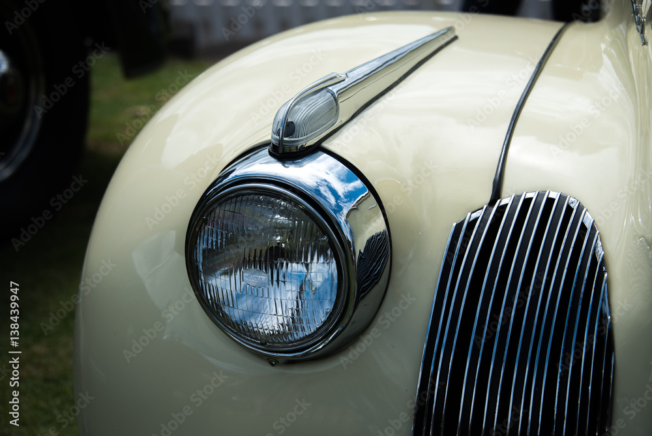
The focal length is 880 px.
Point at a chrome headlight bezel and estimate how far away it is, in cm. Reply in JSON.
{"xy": [332, 218], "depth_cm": 82.7}
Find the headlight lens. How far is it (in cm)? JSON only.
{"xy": [289, 255], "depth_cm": 84.4}
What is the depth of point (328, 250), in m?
0.835
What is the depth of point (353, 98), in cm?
94.8
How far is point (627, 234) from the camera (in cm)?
86.4
